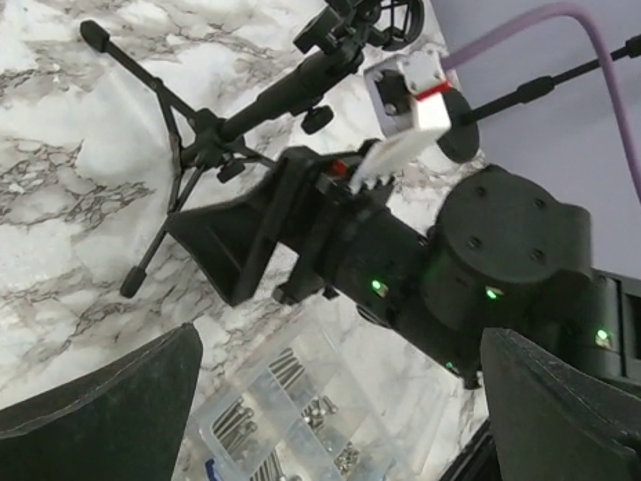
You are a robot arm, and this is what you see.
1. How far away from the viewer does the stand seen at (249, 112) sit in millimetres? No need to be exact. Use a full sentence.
From where the picture was taken, the stand seen at (249, 112) is about 362 millimeters away.
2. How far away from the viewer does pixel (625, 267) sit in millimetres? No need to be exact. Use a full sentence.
From where the picture was taken, pixel (625, 267) is about 769 millimeters away.
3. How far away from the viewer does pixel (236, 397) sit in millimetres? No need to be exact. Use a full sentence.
From where the picture was taken, pixel (236, 397) is about 401 millimeters away.
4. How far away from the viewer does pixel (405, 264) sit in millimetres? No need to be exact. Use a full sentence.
From where the picture was taken, pixel (405, 264) is about 293 millimeters away.
